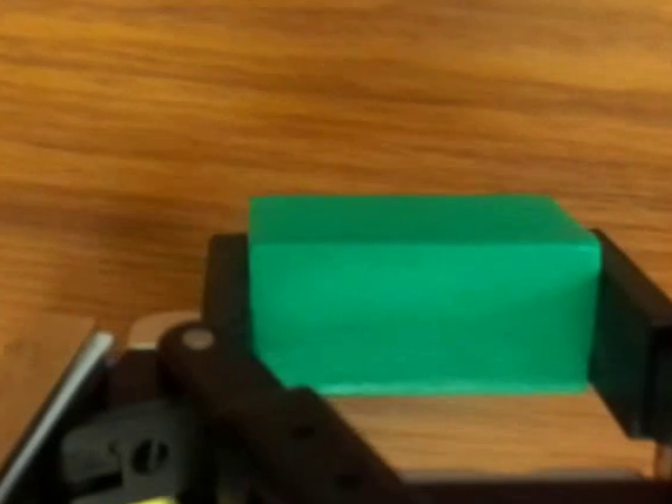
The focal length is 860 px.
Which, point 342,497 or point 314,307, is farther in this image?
point 314,307

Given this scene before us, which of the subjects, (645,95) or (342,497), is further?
(645,95)

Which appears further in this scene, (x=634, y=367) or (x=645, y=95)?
(x=645, y=95)

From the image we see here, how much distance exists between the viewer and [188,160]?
19.7 centimetres

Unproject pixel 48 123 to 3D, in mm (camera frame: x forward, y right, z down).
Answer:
(191, -66, -29)

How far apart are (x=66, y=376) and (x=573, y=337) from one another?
8.7 centimetres

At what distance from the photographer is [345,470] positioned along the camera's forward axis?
3.54 inches

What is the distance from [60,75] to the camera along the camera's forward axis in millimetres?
187

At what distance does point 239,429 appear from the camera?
9.5cm

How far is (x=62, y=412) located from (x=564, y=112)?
137mm

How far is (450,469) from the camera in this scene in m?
0.231

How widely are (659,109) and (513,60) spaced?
35mm

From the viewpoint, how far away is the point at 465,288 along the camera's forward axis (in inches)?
5.85

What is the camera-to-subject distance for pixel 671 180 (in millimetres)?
206

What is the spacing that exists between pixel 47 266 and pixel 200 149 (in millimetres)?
47

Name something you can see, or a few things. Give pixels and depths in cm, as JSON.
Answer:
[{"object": "green block", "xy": [422, 310], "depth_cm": 14.9}]

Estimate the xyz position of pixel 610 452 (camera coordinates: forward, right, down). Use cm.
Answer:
(23.1, 6.9, 5.1)

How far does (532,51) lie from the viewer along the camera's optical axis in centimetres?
19.3
